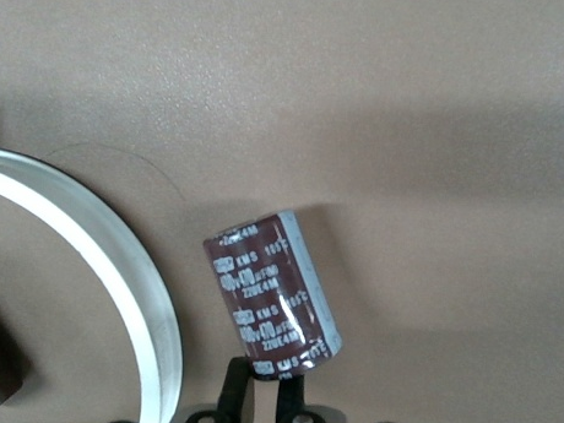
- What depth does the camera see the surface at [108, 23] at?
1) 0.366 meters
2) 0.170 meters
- 2
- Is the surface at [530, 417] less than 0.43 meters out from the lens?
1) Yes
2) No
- 1
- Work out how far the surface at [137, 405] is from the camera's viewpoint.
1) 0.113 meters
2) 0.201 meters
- 2
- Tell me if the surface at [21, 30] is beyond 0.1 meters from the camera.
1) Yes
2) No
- 1
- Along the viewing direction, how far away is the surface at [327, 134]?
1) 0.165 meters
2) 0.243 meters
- 1
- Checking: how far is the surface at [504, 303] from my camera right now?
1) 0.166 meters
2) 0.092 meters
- 1
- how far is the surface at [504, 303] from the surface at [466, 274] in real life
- 0.017 meters
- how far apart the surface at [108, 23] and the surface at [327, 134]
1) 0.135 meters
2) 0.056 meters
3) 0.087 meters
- 3
